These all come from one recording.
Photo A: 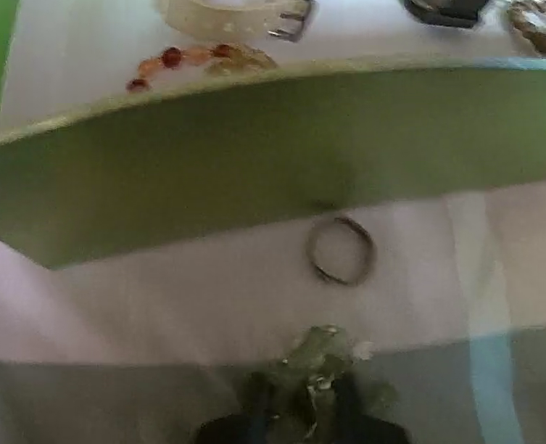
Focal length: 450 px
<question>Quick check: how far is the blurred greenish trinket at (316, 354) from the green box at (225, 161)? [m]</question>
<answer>Around 0.060 m, point to point.</answer>
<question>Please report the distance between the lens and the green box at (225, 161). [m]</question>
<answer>I'd say 0.094 m.</answer>
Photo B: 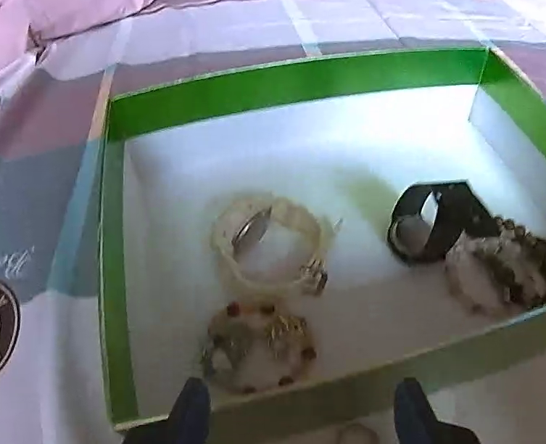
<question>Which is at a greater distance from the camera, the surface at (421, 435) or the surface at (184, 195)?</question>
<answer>Probably the surface at (184, 195).</answer>
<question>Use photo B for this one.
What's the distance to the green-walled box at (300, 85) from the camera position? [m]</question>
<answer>About 0.291 m from the camera.</answer>
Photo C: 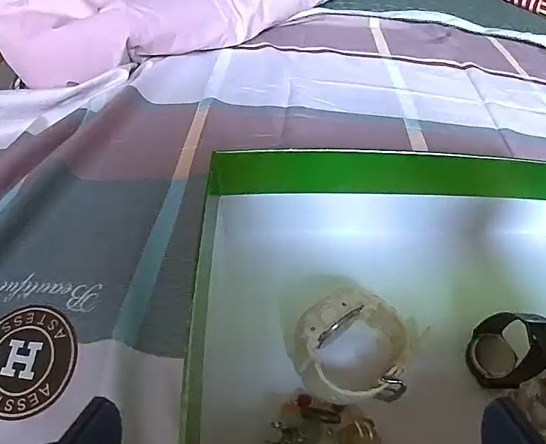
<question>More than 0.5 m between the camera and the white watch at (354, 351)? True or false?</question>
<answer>false</answer>
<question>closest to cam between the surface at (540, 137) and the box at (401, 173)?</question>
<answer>That's the box at (401, 173).</answer>
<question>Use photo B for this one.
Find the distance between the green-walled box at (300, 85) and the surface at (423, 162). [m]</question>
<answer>The distance is about 0.106 m.</answer>
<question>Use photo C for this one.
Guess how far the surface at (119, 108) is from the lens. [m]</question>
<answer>Maybe 0.413 m.</answer>
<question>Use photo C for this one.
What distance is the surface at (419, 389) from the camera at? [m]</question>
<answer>0.231 m or so.</answer>
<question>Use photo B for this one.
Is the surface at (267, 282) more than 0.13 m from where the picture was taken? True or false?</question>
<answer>true</answer>
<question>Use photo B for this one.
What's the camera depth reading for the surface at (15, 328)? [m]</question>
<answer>Roughly 0.243 m.</answer>
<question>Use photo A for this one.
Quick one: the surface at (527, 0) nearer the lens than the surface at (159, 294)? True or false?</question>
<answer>false</answer>
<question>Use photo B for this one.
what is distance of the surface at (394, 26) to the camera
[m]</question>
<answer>The surface at (394, 26) sits about 0.469 m away.</answer>
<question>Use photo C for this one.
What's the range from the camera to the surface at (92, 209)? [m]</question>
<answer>About 0.337 m.</answer>
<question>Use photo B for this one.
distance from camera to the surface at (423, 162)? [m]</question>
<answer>Roughly 0.315 m.</answer>
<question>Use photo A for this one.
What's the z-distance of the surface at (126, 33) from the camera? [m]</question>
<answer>I'd say 0.166 m.</answer>
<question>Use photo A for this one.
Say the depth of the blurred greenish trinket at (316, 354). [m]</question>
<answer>Depth: 0.120 m.</answer>
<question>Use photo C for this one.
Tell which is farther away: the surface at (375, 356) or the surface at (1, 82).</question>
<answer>The surface at (1, 82) lies farther out.</answer>
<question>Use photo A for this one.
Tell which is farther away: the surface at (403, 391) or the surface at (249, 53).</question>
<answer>Farther: the surface at (249, 53)</answer>
